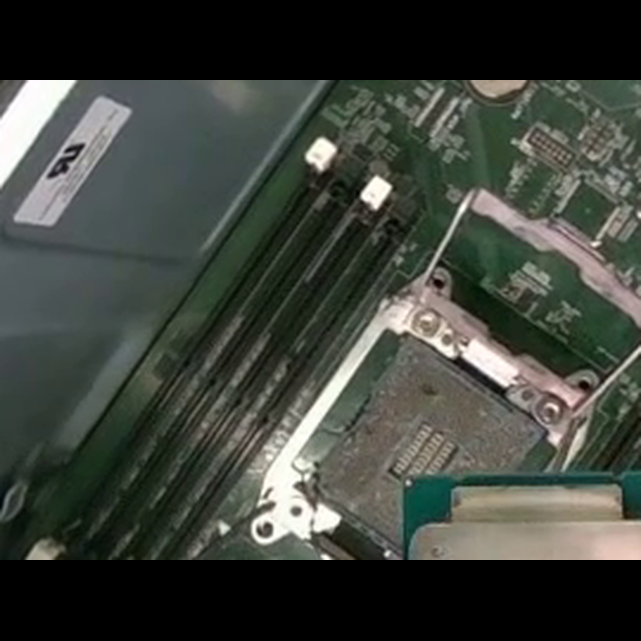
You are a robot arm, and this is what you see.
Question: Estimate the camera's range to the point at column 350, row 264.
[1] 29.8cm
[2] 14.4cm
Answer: 1

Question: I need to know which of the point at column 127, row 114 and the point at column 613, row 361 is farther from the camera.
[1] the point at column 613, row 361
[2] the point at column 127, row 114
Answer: 1

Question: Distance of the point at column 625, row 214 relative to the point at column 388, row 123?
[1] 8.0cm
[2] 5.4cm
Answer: 1

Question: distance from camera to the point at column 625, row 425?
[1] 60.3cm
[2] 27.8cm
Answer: 2

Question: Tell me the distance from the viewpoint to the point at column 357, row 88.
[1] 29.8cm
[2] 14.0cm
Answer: 1

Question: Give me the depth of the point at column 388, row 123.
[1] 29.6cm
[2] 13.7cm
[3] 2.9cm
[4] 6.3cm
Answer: 1

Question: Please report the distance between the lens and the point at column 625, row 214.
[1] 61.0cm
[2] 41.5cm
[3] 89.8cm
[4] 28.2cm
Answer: 4

